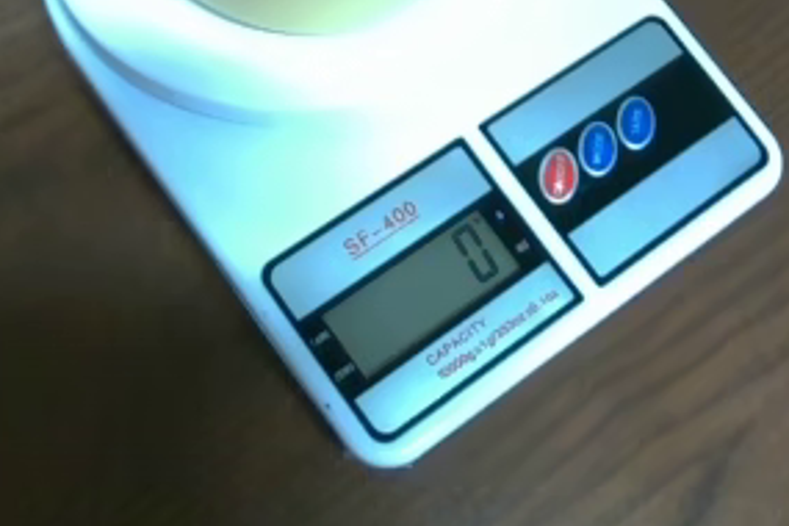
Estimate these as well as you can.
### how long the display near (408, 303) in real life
51 mm

